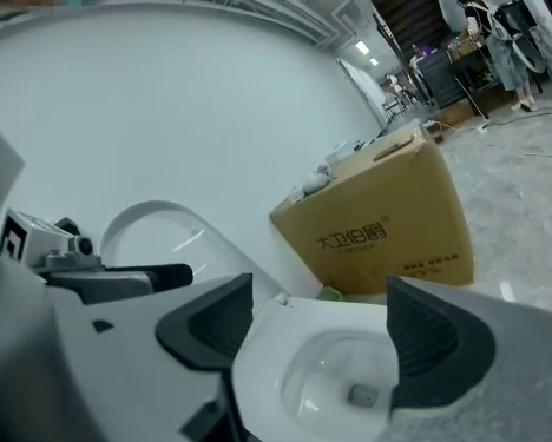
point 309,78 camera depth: 180.6 cm.
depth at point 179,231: 56.9 cm.
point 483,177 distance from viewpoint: 72.1 cm.
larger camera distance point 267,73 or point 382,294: Point 267,73.
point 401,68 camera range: 314.4 cm.
